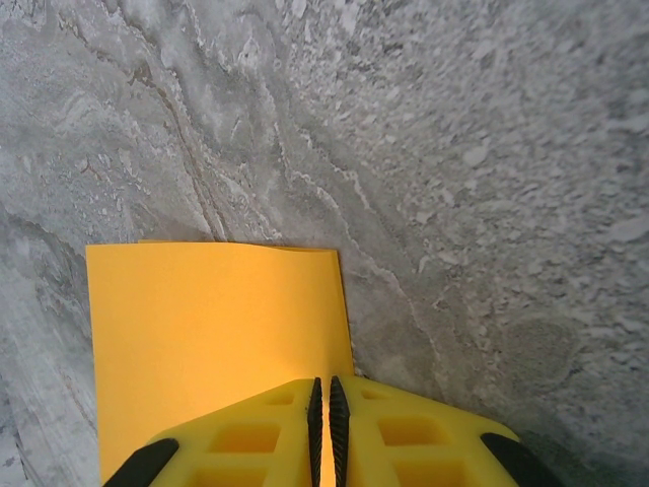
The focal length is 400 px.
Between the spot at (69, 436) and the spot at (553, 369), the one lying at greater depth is the spot at (69, 436).
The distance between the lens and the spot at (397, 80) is 6.7 centimetres.
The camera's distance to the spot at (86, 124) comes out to 15.5 centimetres.
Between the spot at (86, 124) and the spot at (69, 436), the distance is 28.4 centimetres.
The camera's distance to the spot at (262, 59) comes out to 8.6 centimetres.
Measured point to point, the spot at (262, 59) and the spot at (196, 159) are 3.8 centimetres apart.
